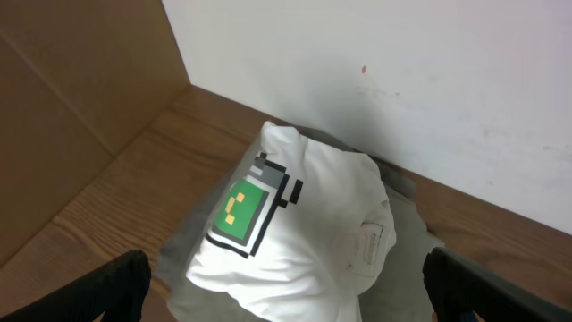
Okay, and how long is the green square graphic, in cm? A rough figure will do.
~6 cm
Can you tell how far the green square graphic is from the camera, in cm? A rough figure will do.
~31 cm
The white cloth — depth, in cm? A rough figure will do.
~30 cm
